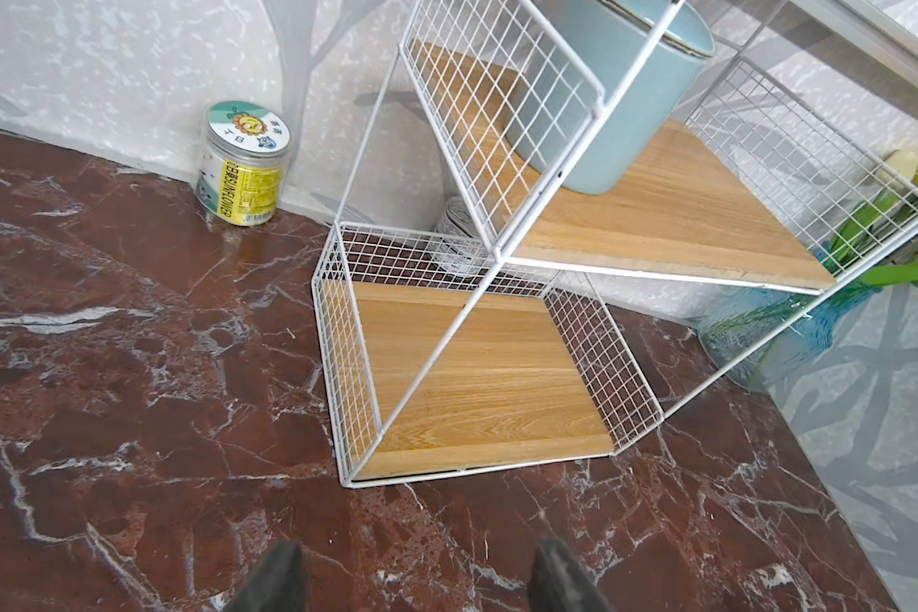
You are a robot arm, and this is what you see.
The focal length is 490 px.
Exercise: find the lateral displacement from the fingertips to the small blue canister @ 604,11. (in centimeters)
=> 8.9 cm right.
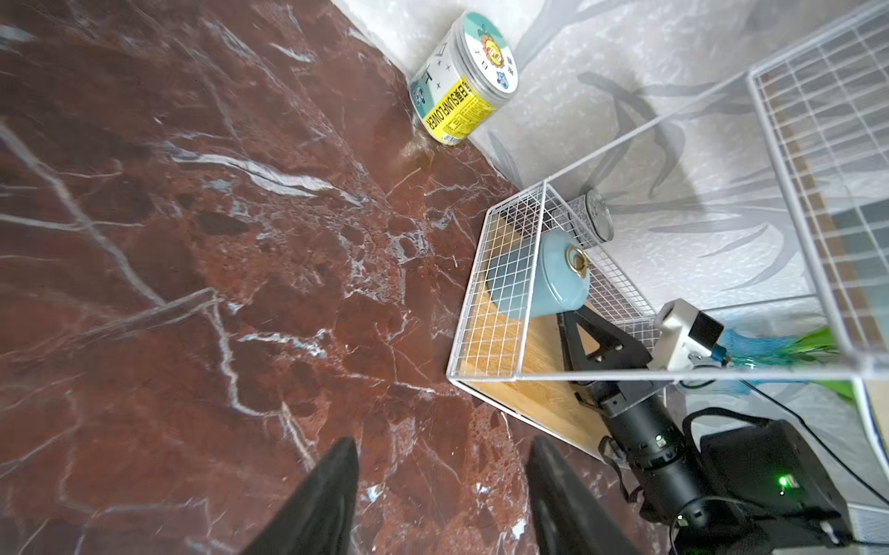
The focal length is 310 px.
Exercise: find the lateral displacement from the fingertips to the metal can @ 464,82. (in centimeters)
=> 2.1 cm right.
